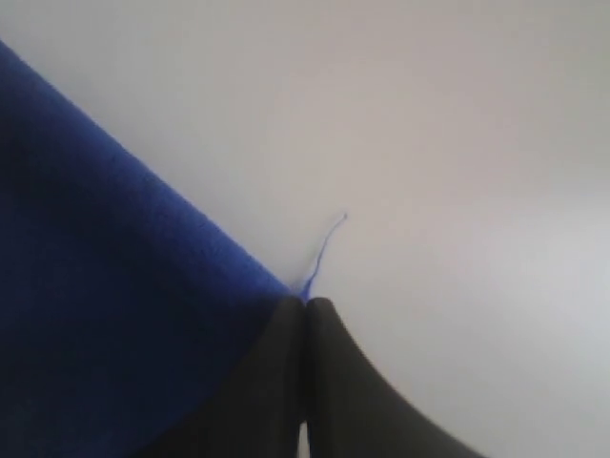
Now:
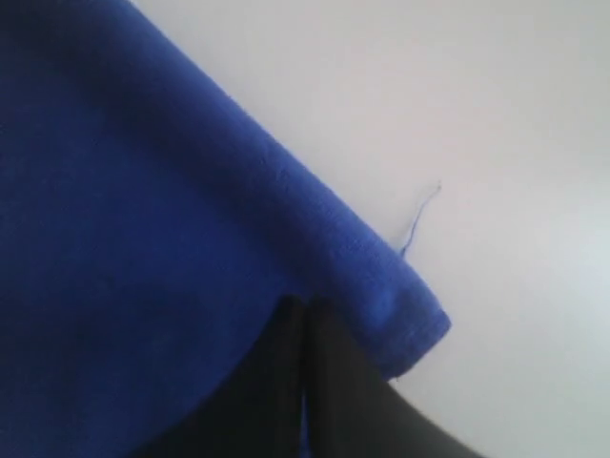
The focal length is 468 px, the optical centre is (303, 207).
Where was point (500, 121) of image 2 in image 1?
[411, 146]
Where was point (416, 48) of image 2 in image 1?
[322, 71]
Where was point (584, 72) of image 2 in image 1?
[492, 95]
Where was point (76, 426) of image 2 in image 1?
out of view
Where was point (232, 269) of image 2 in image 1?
[116, 320]
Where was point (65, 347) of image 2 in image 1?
out of view
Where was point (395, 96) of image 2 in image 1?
[302, 122]
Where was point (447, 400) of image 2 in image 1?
hidden
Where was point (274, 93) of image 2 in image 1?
[168, 118]
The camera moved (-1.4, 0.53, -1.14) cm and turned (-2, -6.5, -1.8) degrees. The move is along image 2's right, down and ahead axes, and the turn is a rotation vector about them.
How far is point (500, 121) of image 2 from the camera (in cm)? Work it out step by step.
Same point in image 1: (411, 146)
Lens distortion: small
Without the rotation = (411, 146) rotated by (2, 6.5, 1.8) degrees = (472, 131)
Parallax in x = 472 - 500 = -28 px
Pixels from centre = 472 - 303 = 169 px
Depth = (focal length * move right - pixels from centre * move ahead) / parallax = (468 * (-1.4) - 169 * (-1.14)) / (-28) = (-655.2 - (-192.66)) / (-28) = -462.54 / (-28) = 16.5 cm
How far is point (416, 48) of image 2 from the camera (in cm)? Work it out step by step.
Same point in image 1: (322, 71)
Lens distortion: small
Without the rotation = (322, 71) rotated by (2, 6.5, 1.8) degrees = (381, 53)
Parallax in x = 381 - 416 = -35 px
Pixels from centre = 381 - 303 = 78 px
Depth = (focal length * move right - pixels from centre * move ahead) / parallax = (468 * (-1.4) - 78 * (-1.14)) / (-35) = (-655.2 - (-88.92)) / (-35) = -566.28 / (-35) = 16.2 cm
